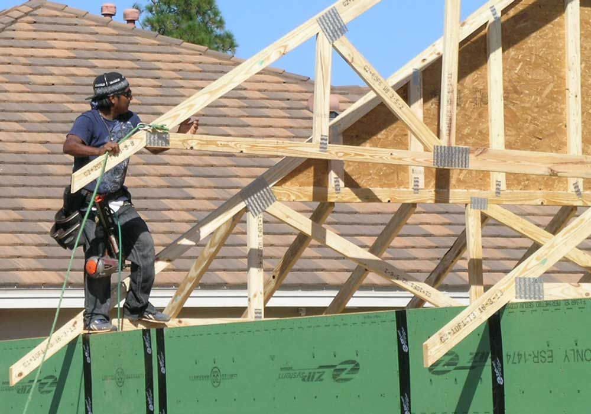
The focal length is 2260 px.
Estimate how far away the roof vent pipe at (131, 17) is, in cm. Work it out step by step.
Edges: (132, 8), (132, 26)
Real size ≈ 32.9 cm
Size in pixels = 26 − 8 = 18 px
Depth = focal length × real size / size in pixels = 2260 × 32.9 / 18 = 4130.8 cm
